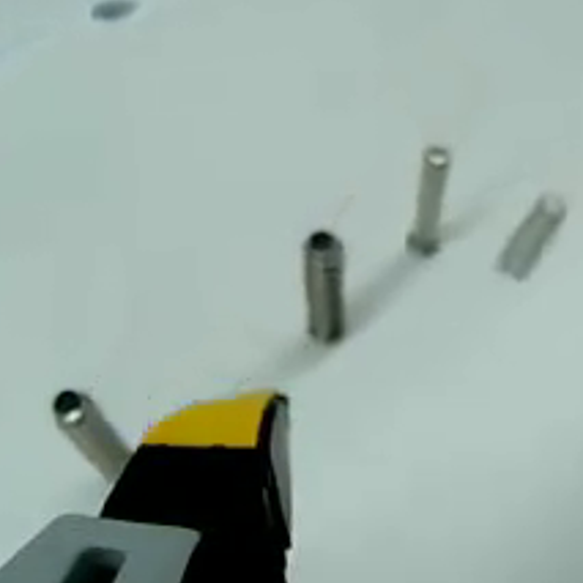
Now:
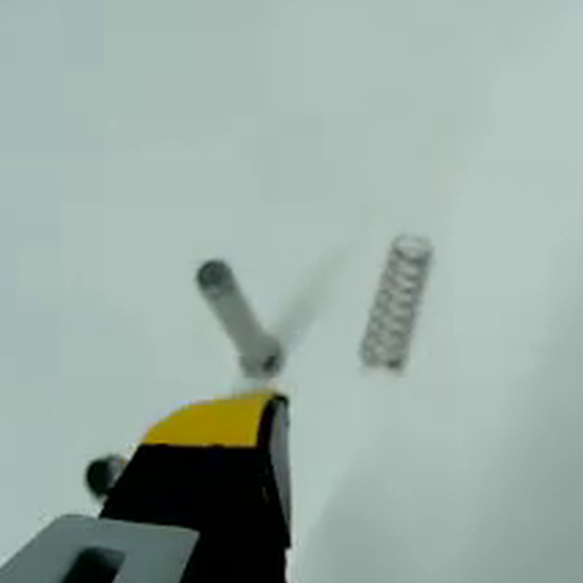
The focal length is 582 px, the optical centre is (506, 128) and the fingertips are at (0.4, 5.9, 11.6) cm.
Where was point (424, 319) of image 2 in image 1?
[547, 260]
